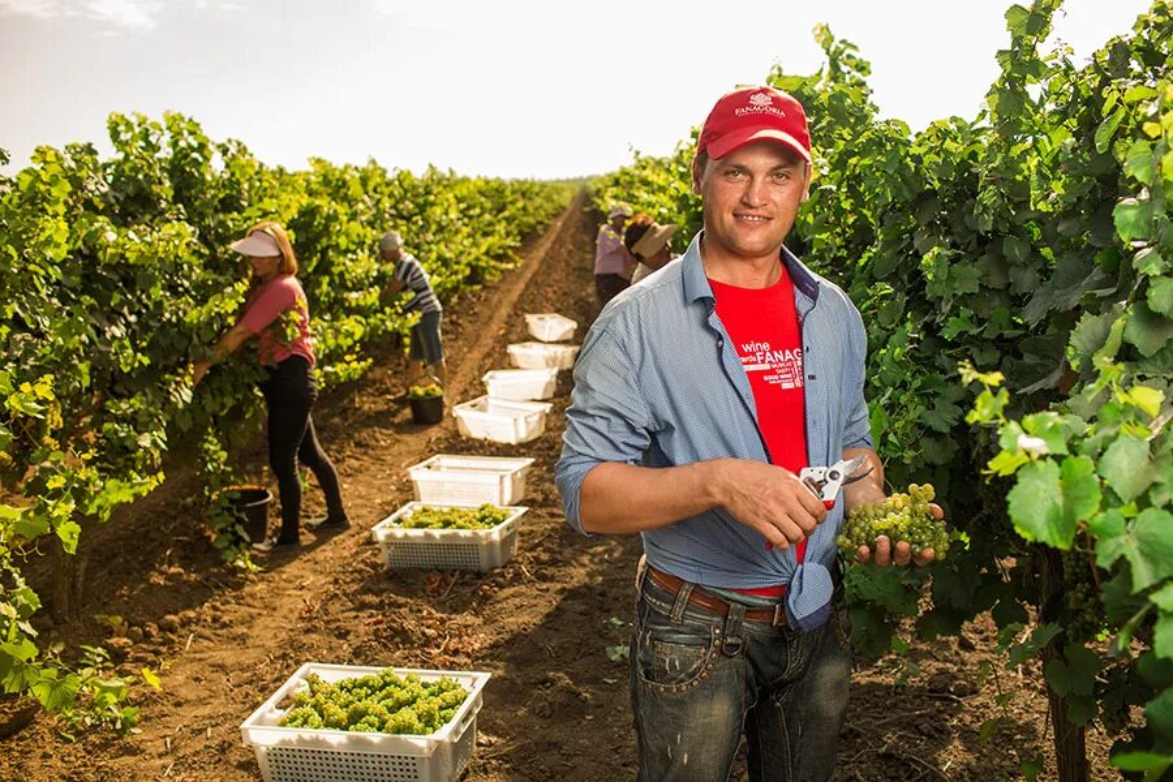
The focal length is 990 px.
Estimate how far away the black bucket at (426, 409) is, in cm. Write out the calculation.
Endpoints: (409, 407), (444, 407)
Actual size ~ 38.1 cm
Size in the image = 444 - 409 = 35 px
Depth = focal length * actual size / size in the image = 990 * 38.1 / 35 = 1077.7 cm
